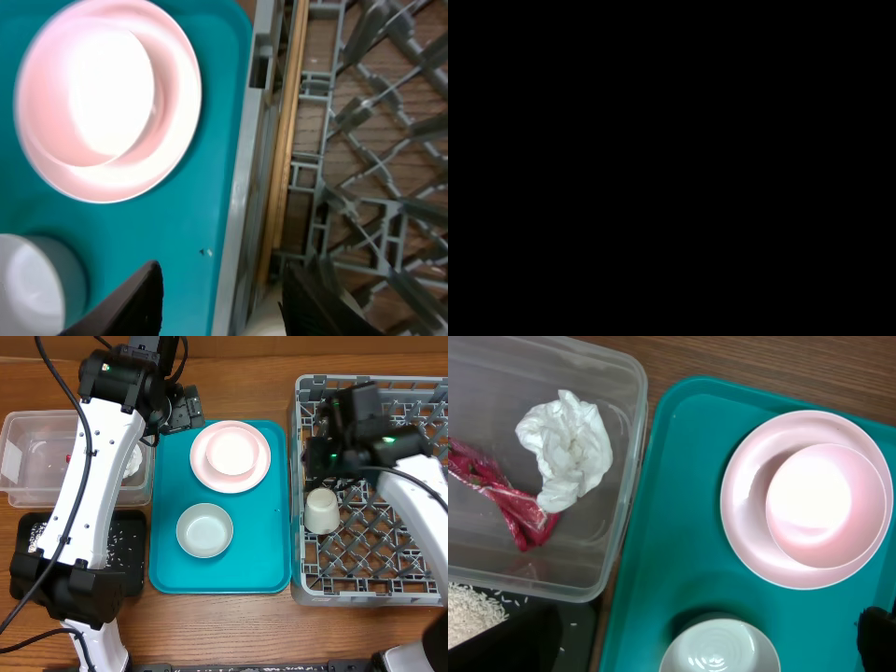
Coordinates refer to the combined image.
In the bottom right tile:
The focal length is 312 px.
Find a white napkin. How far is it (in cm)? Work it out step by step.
Position in the image: (567, 442)
Opposite edges: (551, 401), (581, 496)
Size in pixels = √((581 − 551)² + (496 − 401)²) = 100 px
Physical size ≈ 8.9 cm
Depth = focal length × physical size ÷ size in pixels = 312 × 8.9 ÷ 100 = 27.8 cm
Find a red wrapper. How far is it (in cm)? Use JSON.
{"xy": [490, 489], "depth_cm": 27.4}
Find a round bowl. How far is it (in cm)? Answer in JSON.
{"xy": [826, 498], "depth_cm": 34.0}
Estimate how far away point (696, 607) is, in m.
0.342
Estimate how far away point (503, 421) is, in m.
0.310
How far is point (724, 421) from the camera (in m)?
0.329
